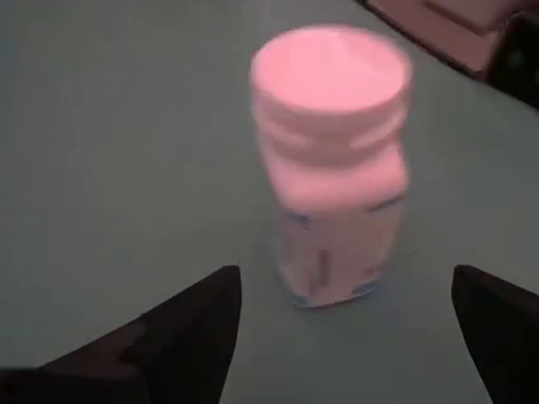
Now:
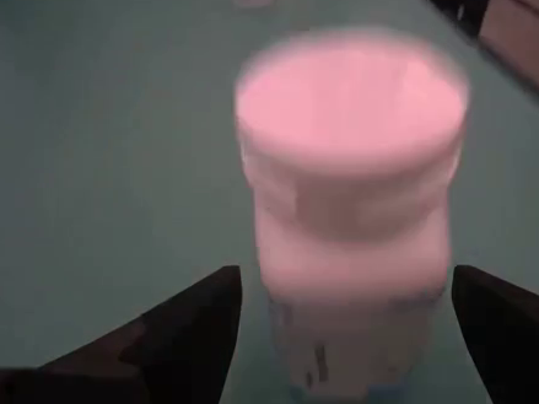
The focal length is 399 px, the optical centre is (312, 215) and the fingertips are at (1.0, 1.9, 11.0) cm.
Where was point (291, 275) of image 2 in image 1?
[302, 197]
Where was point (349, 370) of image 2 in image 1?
[342, 273]
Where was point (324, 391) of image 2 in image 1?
[323, 297]
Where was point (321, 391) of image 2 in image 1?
[321, 297]
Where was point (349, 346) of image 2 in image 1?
[343, 252]
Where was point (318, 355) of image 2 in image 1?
[321, 261]
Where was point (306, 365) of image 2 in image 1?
[310, 273]
